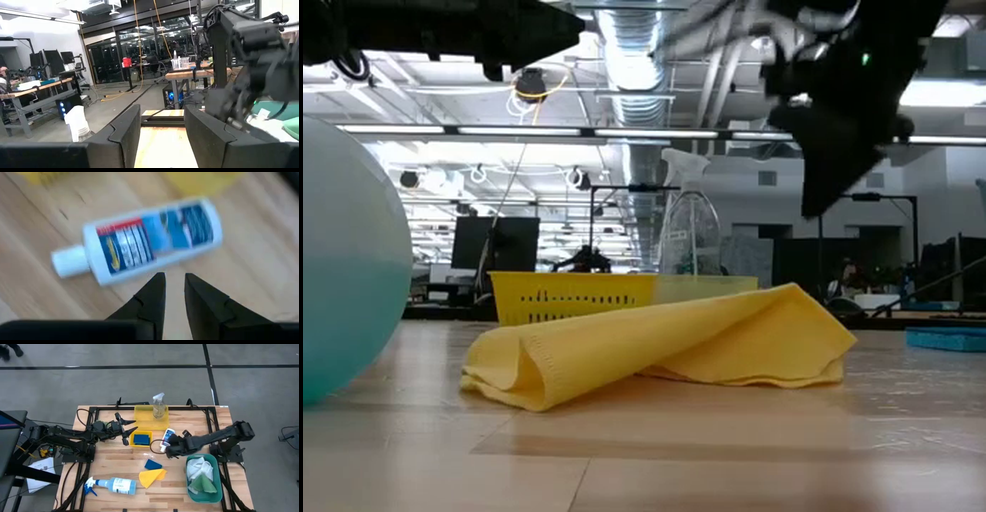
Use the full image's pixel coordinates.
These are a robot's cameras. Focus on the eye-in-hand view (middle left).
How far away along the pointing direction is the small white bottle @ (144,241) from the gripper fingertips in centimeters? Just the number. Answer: 9.5
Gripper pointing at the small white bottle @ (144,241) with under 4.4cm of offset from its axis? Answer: Yes
